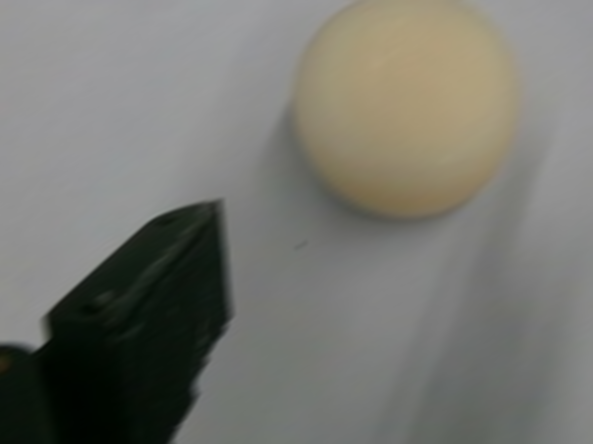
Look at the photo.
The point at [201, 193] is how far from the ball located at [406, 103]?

79 millimeters

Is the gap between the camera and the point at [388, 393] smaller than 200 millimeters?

yes

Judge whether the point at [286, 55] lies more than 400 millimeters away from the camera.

no

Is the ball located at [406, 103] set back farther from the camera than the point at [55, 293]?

no

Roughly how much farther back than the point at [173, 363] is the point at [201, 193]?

111 millimeters

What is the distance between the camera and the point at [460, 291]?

162 millimeters

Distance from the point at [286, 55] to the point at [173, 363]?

144 millimeters

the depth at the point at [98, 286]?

75 millimeters

